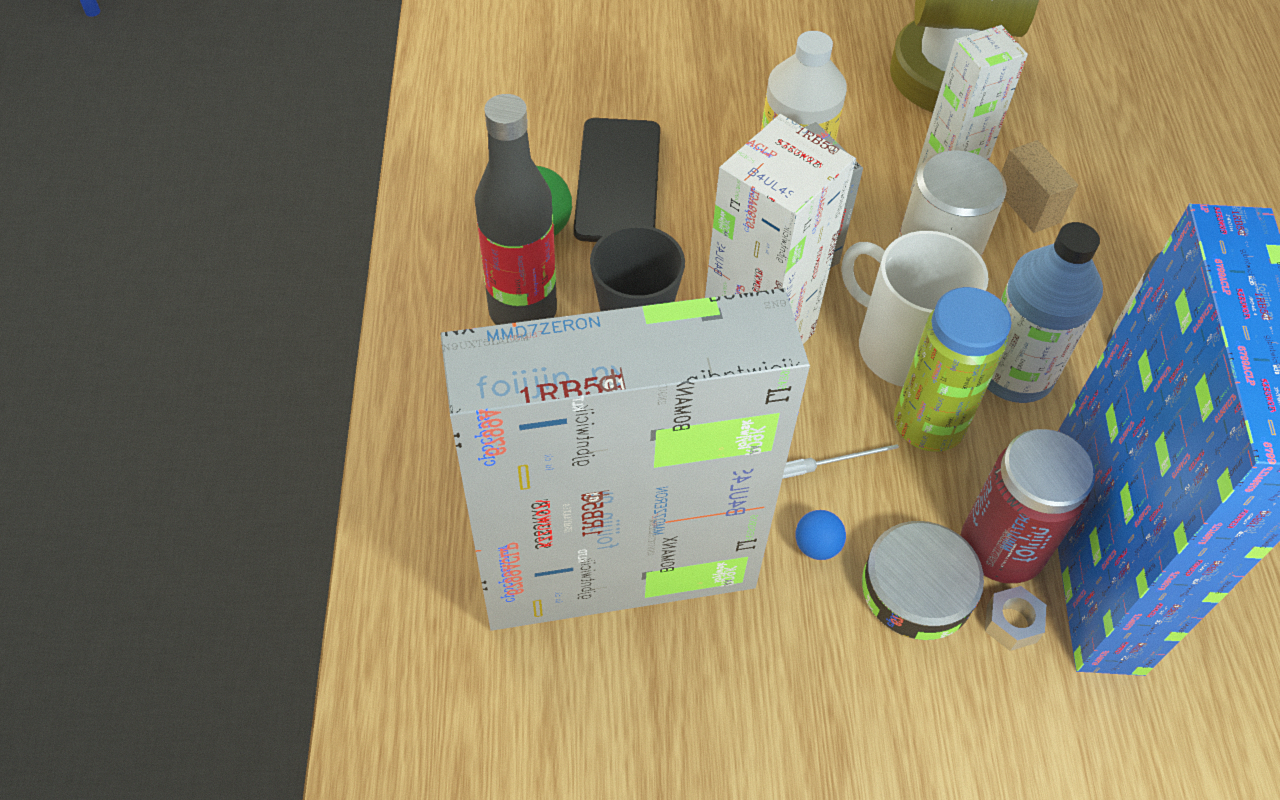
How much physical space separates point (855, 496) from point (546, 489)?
0.324m

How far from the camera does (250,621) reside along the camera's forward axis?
5.694 feet

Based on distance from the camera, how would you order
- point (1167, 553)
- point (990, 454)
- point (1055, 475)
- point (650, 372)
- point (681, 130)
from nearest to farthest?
point (650, 372)
point (1167, 553)
point (1055, 475)
point (990, 454)
point (681, 130)

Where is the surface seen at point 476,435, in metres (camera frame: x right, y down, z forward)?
(-0.091, 0.020, 0.690)

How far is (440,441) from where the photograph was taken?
3.288 ft

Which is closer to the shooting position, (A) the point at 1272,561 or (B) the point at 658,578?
(B) the point at 658,578

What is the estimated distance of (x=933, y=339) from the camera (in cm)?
91.0

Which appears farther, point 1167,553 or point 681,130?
point 681,130

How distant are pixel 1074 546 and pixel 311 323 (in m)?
1.415

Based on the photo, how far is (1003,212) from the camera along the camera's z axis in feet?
3.791

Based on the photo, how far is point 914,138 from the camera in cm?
120.6

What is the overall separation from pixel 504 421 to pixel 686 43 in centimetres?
71.1

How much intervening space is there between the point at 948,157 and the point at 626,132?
1.032 feet

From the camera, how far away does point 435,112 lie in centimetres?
120.9

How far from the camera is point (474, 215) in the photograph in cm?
113.7

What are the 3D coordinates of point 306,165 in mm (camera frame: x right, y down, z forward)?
(-596, -419, 2217)

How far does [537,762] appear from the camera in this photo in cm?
86.1
